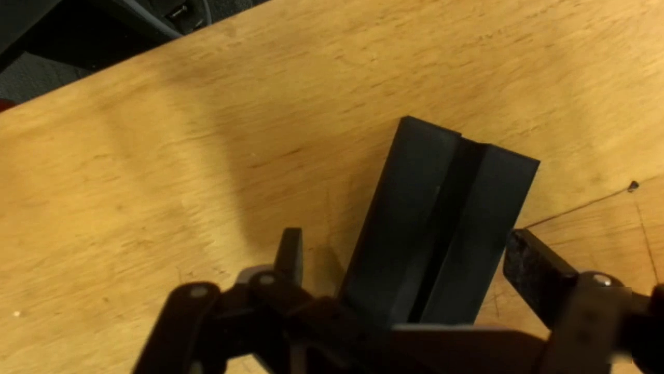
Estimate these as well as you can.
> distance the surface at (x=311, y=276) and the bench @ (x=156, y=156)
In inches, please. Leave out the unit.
3.8
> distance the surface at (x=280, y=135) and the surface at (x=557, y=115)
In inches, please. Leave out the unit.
5.3
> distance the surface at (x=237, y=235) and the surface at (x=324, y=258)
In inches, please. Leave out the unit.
1.8
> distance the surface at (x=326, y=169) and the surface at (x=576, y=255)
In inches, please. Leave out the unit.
5.4
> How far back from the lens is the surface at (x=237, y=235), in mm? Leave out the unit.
190
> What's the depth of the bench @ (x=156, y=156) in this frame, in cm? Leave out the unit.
18.2
